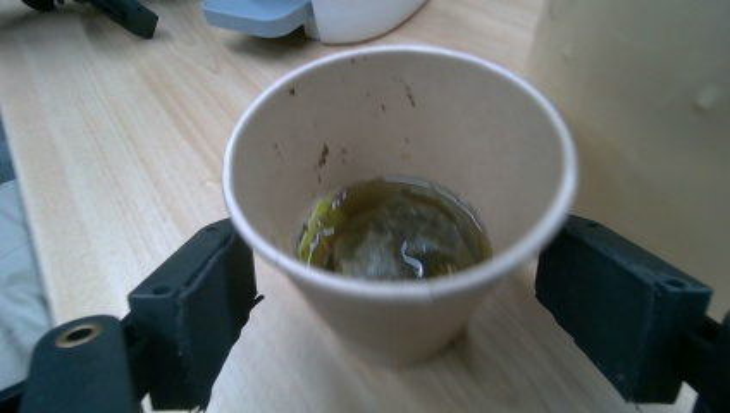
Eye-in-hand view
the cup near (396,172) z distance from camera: 5 inches
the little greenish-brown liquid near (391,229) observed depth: 4 inches
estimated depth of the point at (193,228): 7 inches
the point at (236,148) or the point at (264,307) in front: the point at (236,148)
